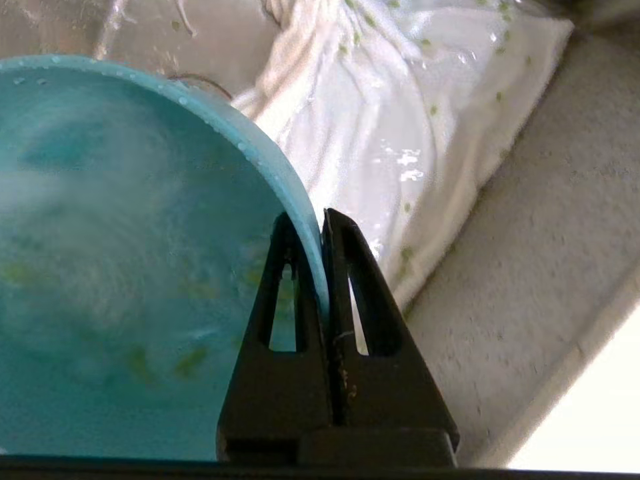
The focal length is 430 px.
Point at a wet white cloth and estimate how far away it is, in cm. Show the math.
Position in the image: (393, 97)
Edges: (279, 36), (494, 169)
Size in the image = √((494 − 279)² + (169 − 36)²) = 253 px
Physical size ≈ 23.8 cm
Distance from the camera = focal length × physical size ÷ size in the image = 430 × 23.8 ÷ 253 = 40.5 cm
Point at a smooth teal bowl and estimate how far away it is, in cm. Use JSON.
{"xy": [64, 311], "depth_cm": 16.0}
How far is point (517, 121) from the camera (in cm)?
39.8
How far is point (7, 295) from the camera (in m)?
0.15
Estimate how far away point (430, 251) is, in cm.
42.4
